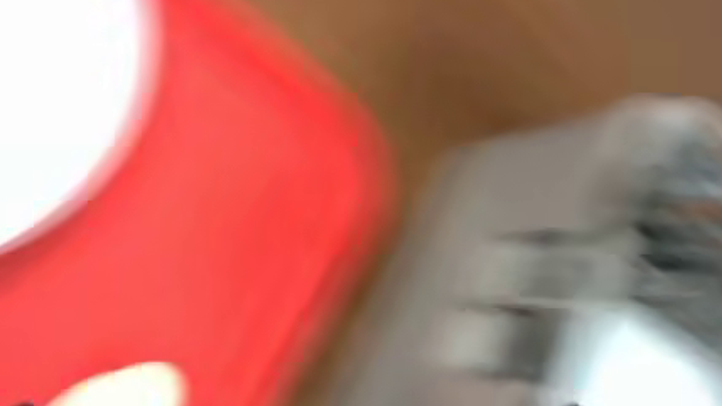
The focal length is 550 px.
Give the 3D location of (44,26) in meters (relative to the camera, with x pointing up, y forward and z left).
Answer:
(0.070, 0.205, 0.124)

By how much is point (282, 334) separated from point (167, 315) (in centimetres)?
5.1

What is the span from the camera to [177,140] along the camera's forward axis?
22.8 cm

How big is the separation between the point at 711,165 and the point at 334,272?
16.4 centimetres

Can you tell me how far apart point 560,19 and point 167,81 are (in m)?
0.239

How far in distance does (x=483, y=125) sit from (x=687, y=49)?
0.594 feet

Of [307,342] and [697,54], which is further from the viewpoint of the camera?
[697,54]

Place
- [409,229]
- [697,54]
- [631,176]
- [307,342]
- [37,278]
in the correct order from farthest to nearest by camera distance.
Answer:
[697,54] > [409,229] > [307,342] > [631,176] > [37,278]

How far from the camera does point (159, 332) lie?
0.212m

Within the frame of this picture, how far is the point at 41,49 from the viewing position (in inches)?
8.03

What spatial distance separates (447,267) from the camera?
259 millimetres

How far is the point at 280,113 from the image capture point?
25.1cm

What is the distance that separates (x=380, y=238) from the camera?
26.4 cm

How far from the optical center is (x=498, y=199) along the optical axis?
0.261 m

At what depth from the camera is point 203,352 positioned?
21.8cm

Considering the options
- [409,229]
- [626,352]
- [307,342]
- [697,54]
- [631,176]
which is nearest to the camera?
[631,176]

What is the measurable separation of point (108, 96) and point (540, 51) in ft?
0.795

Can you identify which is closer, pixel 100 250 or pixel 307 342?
pixel 100 250

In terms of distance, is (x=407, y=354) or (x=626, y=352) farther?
(x=626, y=352)

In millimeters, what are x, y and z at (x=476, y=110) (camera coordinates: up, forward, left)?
(49, 307, -61)

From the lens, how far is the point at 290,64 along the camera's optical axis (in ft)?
0.807

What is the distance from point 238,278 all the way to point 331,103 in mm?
89

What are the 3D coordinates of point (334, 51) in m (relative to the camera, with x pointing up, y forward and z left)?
(0.074, 0.271, 0.014)
